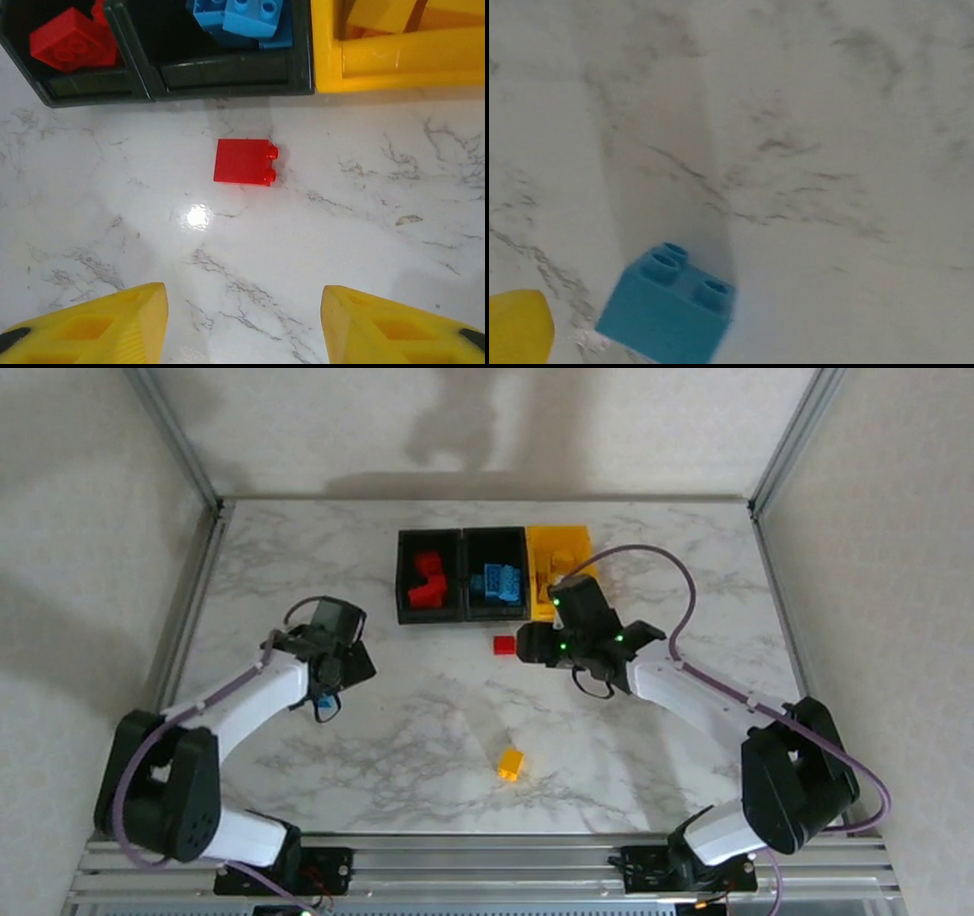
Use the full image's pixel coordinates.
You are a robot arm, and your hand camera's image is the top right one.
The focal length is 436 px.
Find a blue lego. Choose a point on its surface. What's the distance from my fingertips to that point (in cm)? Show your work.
Where the fingertips would meet: at (765, 316), depth ≈ 9.5 cm
Blue lego: at (668, 307), depth ≈ 11.4 cm
Ahead = object depth - fingertip depth = 11.4 - 9.5 = 1.9 cm
Right of the fingertips ≈ -2.5 cm
Down from the fingertips ≈ 0.3 cm
Distance = √(ahead² + right² + down²) = √(1.9² + (-2.5)² + 0.3²) = 3.2 cm
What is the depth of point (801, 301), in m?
0.145
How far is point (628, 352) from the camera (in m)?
0.146
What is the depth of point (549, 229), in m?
0.145
